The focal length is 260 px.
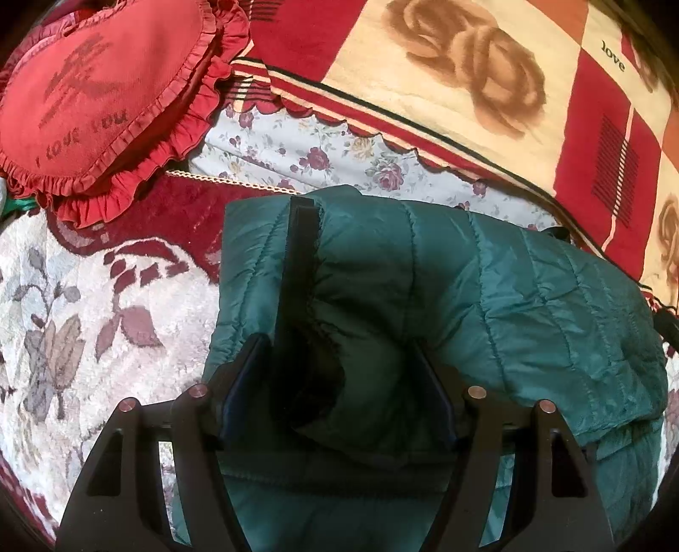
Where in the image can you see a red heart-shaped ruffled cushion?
[98,98]

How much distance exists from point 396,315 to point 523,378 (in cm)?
7.2

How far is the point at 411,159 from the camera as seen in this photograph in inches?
9.03

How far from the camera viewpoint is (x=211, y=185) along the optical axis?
25.2cm

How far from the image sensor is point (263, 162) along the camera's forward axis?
25.2cm

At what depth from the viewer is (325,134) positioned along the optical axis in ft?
0.756

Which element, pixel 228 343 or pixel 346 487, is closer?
pixel 346 487

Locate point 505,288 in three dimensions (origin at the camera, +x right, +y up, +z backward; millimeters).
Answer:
(89, -5, -118)

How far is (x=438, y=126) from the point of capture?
207 millimetres

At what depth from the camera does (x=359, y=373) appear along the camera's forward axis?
9.3cm

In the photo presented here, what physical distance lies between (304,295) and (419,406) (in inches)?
2.52

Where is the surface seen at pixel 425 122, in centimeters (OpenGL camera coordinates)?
(8.5, 14.9, -20.8)

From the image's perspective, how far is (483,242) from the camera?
125 millimetres

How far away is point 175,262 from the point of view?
0.645 feet

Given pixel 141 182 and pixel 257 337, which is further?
pixel 141 182

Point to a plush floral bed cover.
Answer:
(85, 306)

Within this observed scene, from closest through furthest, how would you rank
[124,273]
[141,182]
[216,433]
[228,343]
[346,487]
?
[216,433] → [346,487] → [228,343] → [124,273] → [141,182]

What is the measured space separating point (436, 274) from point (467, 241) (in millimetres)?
29

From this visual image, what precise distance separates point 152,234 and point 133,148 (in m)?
0.106

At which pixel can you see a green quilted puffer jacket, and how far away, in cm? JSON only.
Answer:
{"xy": [531, 297], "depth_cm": 11.6}
